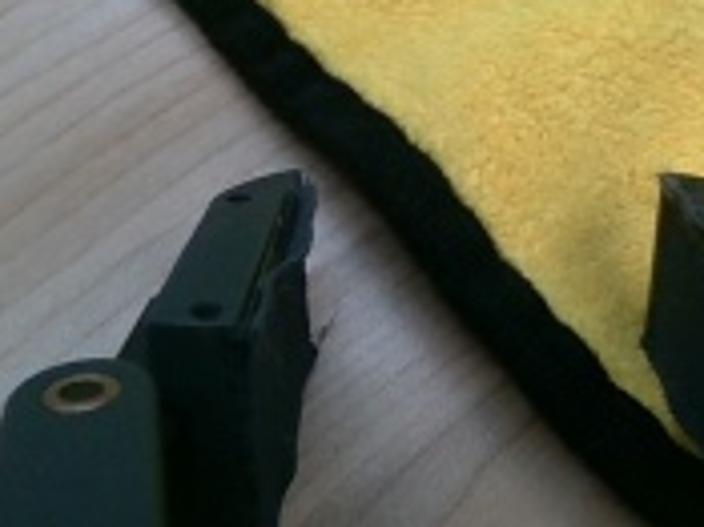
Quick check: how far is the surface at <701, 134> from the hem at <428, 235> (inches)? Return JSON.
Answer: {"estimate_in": 1.7}
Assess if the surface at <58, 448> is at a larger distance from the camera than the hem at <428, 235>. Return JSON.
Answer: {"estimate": false}
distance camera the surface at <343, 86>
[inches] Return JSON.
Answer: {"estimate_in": 5.1}
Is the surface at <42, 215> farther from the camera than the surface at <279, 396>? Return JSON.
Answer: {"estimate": true}
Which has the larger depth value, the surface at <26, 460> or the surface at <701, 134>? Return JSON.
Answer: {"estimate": "surface at <701, 134>"}
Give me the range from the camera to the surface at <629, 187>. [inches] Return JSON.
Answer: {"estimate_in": 4.8}
